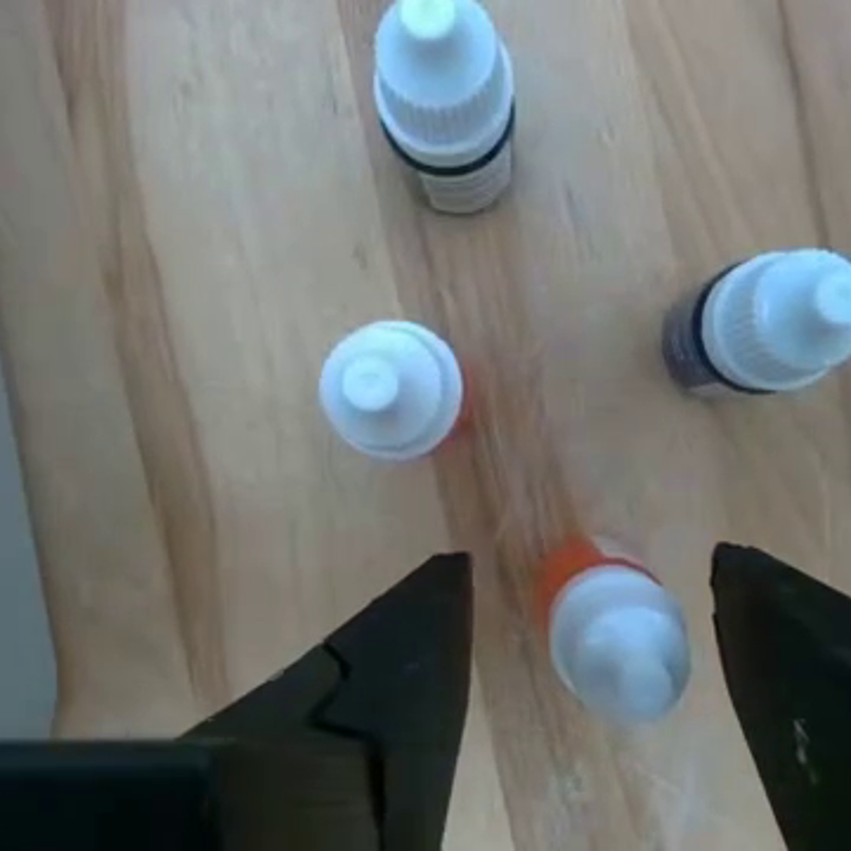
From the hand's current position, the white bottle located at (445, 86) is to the left.
